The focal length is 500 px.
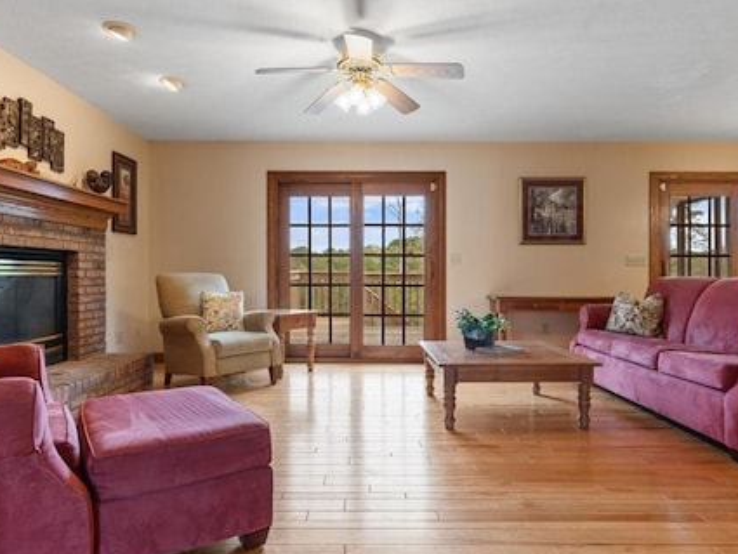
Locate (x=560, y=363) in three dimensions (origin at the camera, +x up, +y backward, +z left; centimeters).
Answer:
(-53, -308, -118)

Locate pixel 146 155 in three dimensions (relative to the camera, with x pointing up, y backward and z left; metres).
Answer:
(1.30, -5.29, 2.38)

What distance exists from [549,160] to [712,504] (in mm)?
4030

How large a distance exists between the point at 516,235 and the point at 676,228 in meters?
1.80

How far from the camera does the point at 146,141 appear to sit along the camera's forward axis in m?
5.28

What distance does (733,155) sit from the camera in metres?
5.42

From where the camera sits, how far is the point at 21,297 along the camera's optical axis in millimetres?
3391

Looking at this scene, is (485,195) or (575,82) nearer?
(575,82)

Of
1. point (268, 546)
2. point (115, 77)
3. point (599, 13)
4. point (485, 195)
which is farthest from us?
point (485, 195)

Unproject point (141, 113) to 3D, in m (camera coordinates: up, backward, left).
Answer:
(1.47, -4.43, 2.04)

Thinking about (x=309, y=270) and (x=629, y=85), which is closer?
(x=629, y=85)

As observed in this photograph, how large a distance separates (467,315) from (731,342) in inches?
68.2

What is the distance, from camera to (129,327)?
4903 millimetres

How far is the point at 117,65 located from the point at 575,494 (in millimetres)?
3771

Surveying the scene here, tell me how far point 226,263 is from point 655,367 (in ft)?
13.4

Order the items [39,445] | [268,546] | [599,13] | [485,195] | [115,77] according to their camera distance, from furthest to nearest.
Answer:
[485,195], [115,77], [599,13], [268,546], [39,445]

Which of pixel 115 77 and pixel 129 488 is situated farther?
pixel 115 77

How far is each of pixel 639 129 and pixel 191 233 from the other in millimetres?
4766

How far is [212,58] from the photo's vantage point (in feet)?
10.7

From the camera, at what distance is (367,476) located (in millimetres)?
2423

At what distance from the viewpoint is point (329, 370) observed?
4.98m

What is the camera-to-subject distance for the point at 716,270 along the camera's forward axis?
5.54 metres

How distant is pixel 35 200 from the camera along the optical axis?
323 cm
